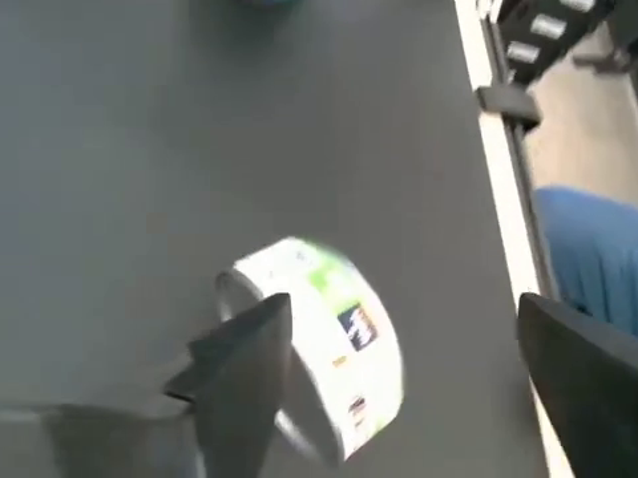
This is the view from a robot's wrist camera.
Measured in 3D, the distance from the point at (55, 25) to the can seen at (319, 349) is 21.8 centimeters.
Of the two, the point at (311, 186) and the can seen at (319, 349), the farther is the point at (311, 186).
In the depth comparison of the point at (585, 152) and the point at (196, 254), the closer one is the point at (196, 254).
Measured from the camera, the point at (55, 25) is 23.0 centimeters away.
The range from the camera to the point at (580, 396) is 7.4 centimeters.
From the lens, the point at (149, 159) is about 22.3 centimeters away.
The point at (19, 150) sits 20.6 centimeters from the camera.
